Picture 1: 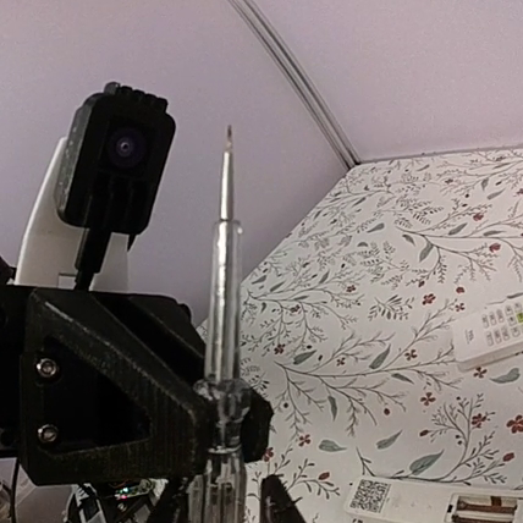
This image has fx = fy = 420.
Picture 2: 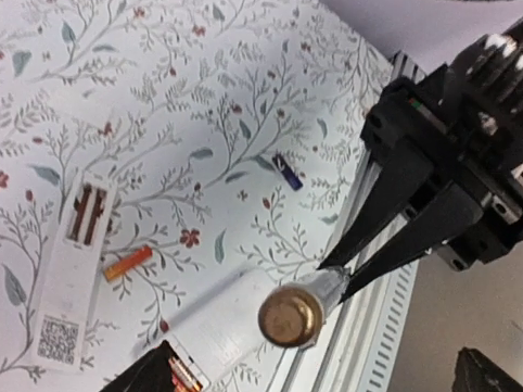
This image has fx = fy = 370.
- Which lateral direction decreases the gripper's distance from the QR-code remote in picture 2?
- left
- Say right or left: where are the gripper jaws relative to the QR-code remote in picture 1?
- left
